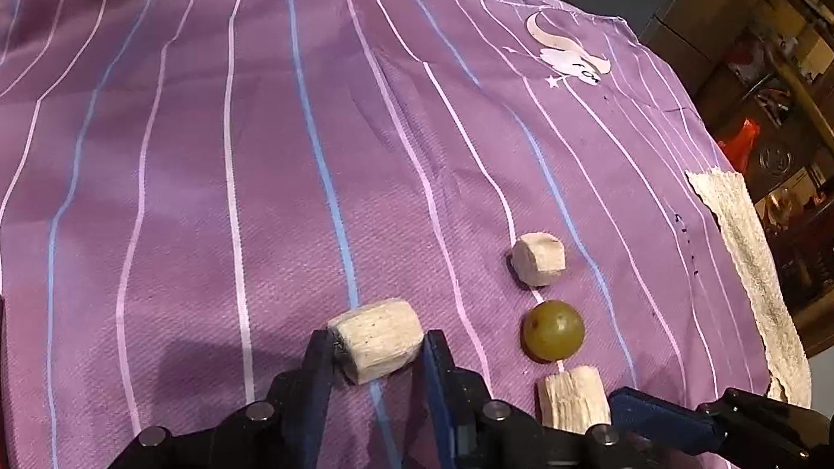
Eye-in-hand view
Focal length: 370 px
Which edge of the image, left or right, should be trimmed inward to remove the green grape near (552, 327) while keeping the beige block near (381, 335)?
Right.
Suppose this picture is shown in an ordinary, unmirrored preview. Does the beige block near (381, 335) appear on the left or right side of the green grape near (552, 327)?
Left.
